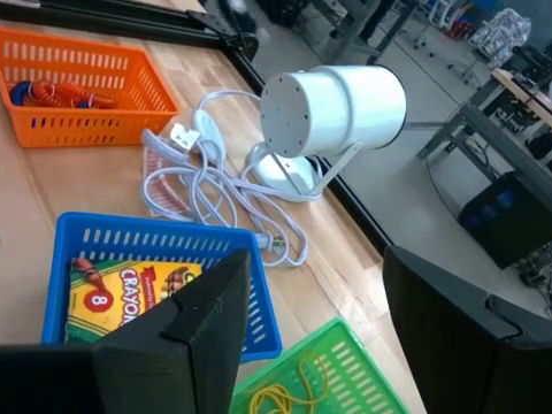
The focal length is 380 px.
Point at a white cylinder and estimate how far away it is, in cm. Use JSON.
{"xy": [334, 107], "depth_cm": 38.8}
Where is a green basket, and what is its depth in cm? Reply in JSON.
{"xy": [359, 389], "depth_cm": 31.8}
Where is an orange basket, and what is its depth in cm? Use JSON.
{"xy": [30, 56], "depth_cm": 36.7}
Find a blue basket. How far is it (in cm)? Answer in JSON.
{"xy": [97, 236], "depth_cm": 27.3}
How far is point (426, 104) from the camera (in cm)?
389.4
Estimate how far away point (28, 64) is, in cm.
37.0
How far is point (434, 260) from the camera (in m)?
2.160
